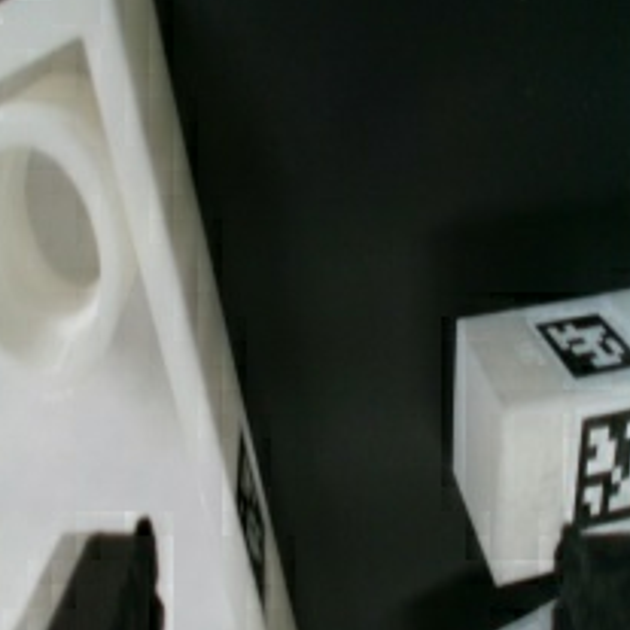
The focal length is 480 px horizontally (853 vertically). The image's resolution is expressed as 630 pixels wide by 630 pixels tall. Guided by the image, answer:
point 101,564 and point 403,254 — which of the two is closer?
point 101,564

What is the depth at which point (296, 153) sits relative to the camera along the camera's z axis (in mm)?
125

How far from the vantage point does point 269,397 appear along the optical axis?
0.140 meters

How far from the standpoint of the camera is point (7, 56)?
0.081 m

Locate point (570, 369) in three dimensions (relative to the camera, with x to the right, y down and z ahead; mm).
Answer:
(66, 8, 122)

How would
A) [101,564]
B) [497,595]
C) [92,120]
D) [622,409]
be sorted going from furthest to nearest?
[497,595], [622,409], [92,120], [101,564]

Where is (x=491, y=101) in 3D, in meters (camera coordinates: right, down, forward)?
(0.047, -0.032, 0.128)

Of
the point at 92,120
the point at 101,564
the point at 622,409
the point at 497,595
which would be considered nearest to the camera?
the point at 101,564

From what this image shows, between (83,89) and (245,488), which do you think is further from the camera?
(245,488)

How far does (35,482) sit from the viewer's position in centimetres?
13.6

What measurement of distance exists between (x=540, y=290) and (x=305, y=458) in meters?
0.075

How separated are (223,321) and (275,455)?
29 millimetres

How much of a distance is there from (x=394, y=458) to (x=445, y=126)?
0.192 feet

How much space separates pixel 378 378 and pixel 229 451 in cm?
4.9

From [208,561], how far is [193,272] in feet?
0.202

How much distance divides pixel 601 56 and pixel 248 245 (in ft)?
0.327

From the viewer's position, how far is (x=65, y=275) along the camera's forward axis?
0.122m

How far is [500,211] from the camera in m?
0.136

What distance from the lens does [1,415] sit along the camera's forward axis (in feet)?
0.428

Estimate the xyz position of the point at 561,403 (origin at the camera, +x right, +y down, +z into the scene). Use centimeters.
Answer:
(6.0, 1.2, 11.6)

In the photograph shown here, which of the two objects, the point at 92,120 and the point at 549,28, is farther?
the point at 549,28

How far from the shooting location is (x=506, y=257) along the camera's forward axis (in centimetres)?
13.9

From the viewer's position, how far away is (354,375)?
0.464 ft
